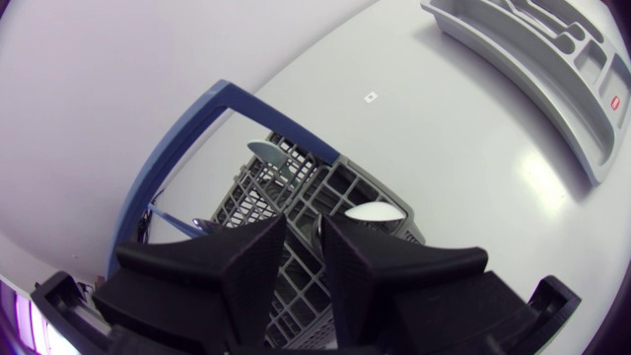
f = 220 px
the surface at x=289, y=285 observed depth - 123 mm
depth to the surface at x=202, y=116 - 88 mm
nearest pick (the surface at x=303, y=292, the surface at x=454, y=20) - the surface at x=303, y=292
